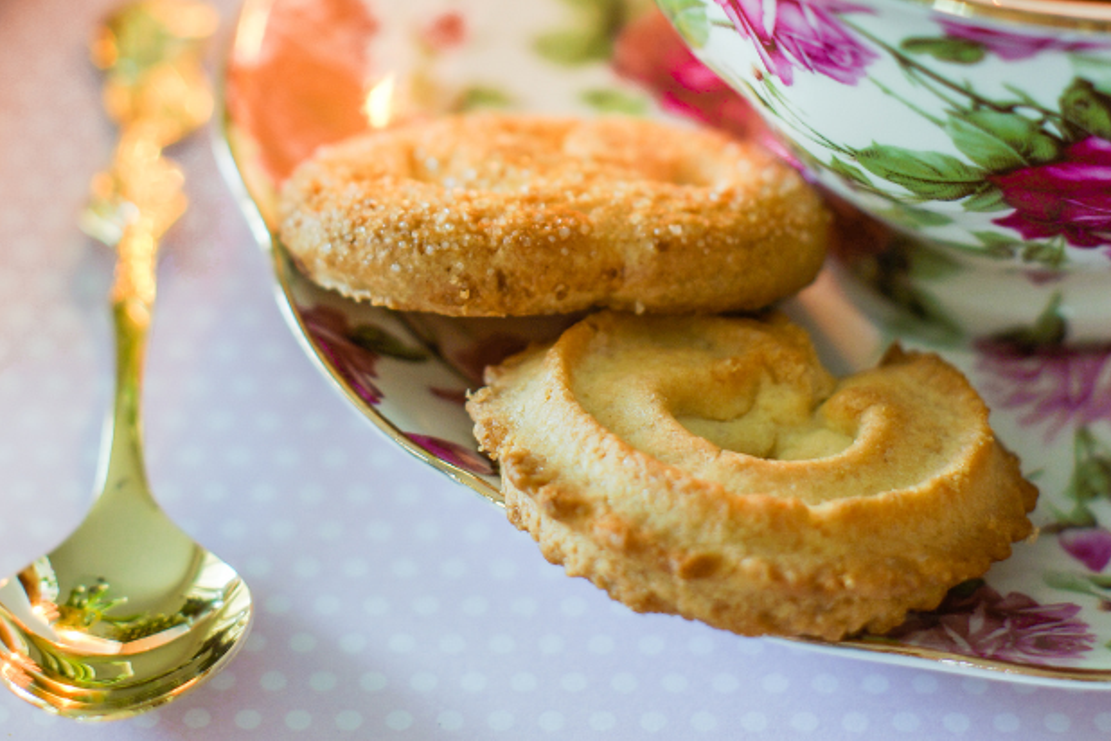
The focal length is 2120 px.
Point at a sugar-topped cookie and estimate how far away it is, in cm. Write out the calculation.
Pixel: (554, 216)
Edge pixels: (284, 211), (824, 222)
Size in pixels = sqrt((824 - 284)**2 + (222 - 211)**2) = 540 px
True size ~ 5.2 cm
Depth = focal length * true size / size in pixels = 2120 * 5.2 / 540 = 20.4 cm
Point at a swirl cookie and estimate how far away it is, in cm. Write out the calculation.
Pixel: (748, 475)
Edge pixels: (479, 427), (1029, 524)
Size in pixels = sqrt((1029 - 479)**2 + (524 - 427)**2) = 558 px
True size ~ 4.9 cm
Depth = focal length * true size / size in pixels = 2120 * 4.9 / 558 = 18.6 cm
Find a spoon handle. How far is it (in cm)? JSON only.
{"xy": [142, 195], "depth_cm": 25.0}
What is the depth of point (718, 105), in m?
0.25
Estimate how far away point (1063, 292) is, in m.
0.22
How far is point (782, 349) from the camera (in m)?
0.20
